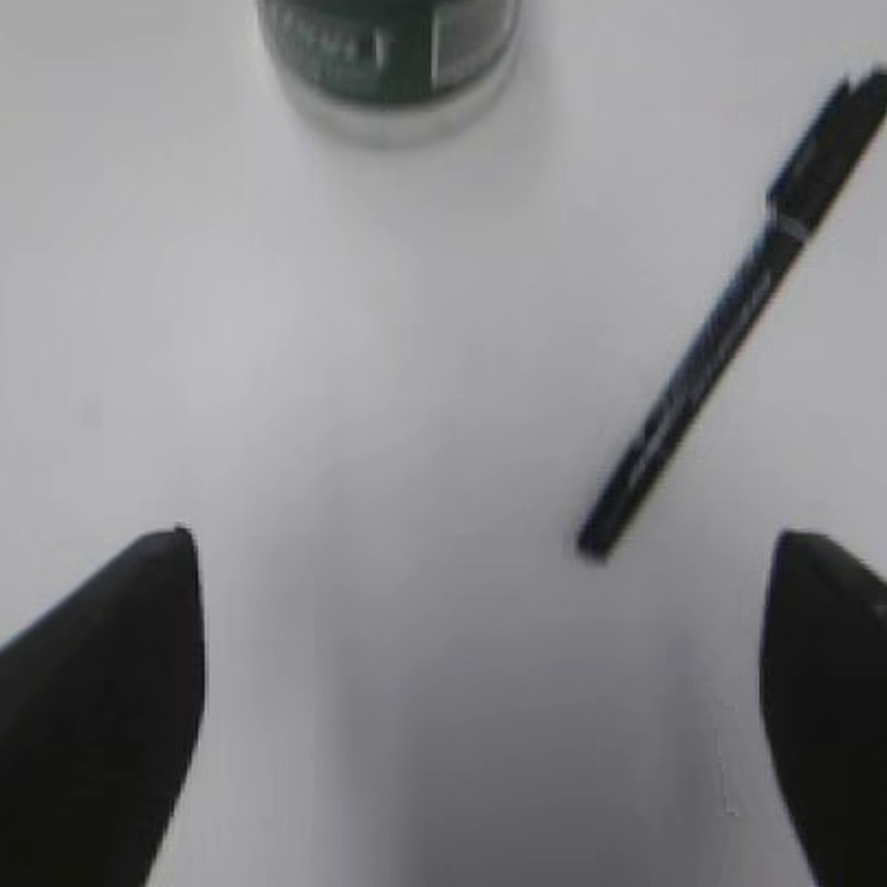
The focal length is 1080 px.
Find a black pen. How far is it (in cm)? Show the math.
Position in the image: (835, 144)
Endpoints: (579, 546), (883, 69)
Apparent size = √((883 - 579)² + (546 - 69)²) = 566 px
Actual size ≈ 13.1 cm
Depth = focal length · actual size / apparent size = 1080 · 13.1 / 566 = 25.0 cm
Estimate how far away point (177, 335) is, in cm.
24.2
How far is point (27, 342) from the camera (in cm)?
24.0
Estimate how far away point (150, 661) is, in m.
0.102
